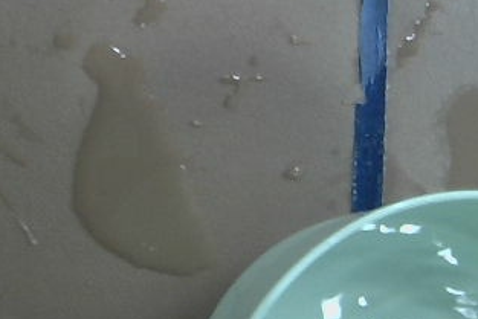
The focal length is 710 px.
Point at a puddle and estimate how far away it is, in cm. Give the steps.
Position in the image: (135, 206)
Edge pixels: (85, 56), (157, 271)
Apparent size = sqrt((157 - 85)^2 + (271 - 56)^2) = 227 px
True size: about 6.3 cm
Depth = focal length * true size / apparent size = 710 * 6.3 / 227 = 19.7 cm
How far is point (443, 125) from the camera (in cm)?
22.1
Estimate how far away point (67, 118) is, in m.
0.195
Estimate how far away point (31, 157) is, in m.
0.192
